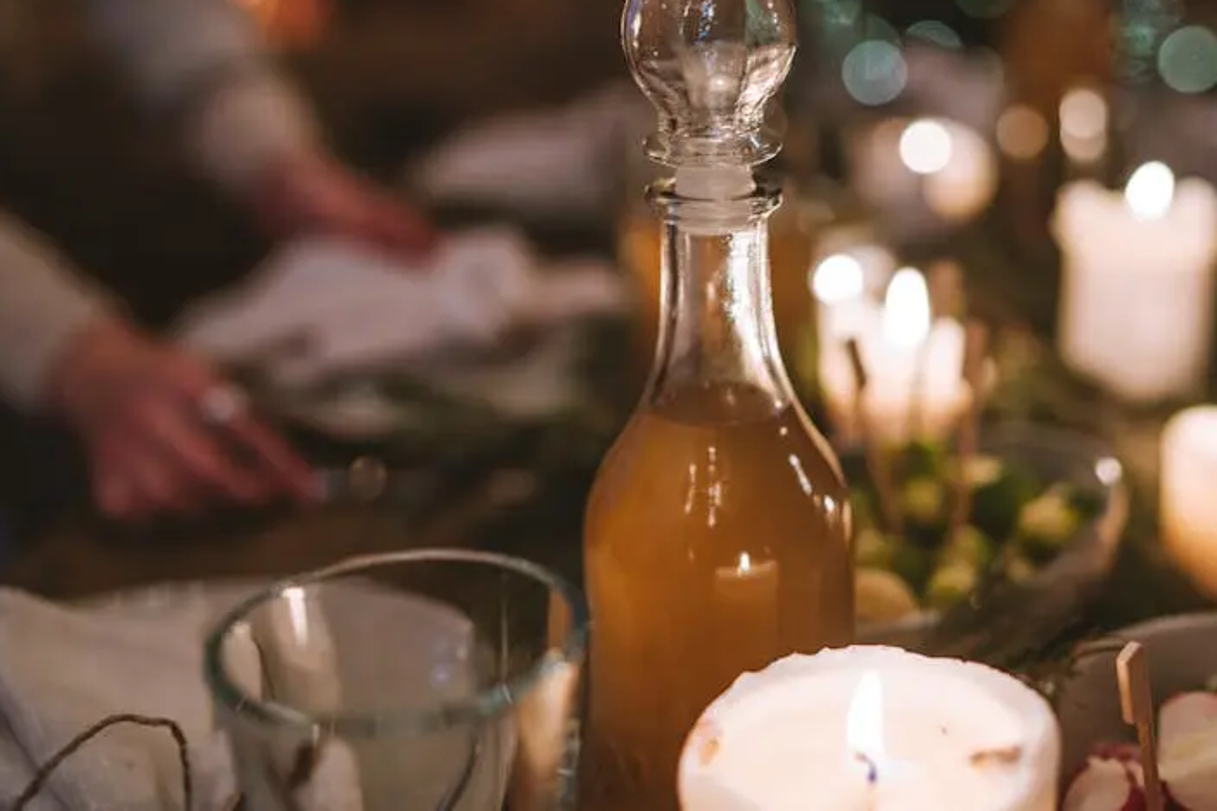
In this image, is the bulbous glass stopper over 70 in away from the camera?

No

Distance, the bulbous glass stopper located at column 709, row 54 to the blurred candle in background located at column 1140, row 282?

15.7 in

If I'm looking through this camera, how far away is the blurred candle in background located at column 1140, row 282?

42.4 in

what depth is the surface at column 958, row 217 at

51.9 in

